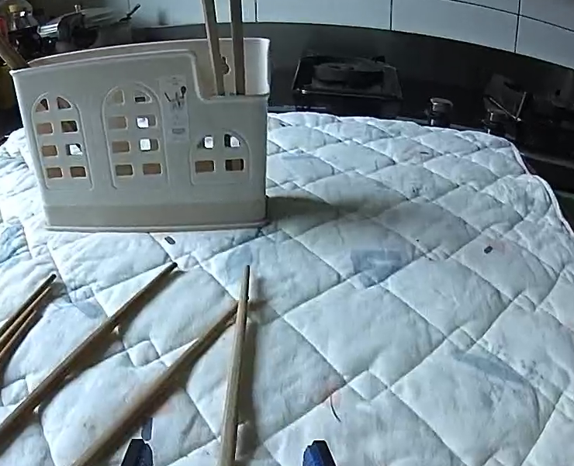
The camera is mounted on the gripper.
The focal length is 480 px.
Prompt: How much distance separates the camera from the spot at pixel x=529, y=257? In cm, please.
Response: 37.2

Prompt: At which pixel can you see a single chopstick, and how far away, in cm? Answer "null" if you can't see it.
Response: x=225, y=465, 19.2 cm

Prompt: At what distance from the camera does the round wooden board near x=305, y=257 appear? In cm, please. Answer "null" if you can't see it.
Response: null

